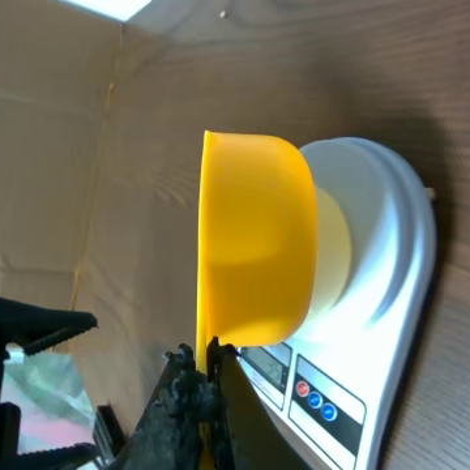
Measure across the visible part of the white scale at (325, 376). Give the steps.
True size ~ 21.5 cm
Edges: (301, 438), (383, 146)
Size in pixels = sqrt((383 - 301)**2 + (438 - 146)**2) = 303 px
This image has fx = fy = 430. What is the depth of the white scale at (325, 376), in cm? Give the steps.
Distance = focal length * true size / size in pixels = 430 * 21.5 / 303 = 30.5 cm
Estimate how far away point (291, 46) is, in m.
0.404
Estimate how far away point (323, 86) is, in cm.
35.9
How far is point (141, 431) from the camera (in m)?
0.066
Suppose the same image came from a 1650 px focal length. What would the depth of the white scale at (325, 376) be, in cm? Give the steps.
Distance = focal length * true size / size in pixels = 1650 * 21.5 / 303 = 117.1 cm
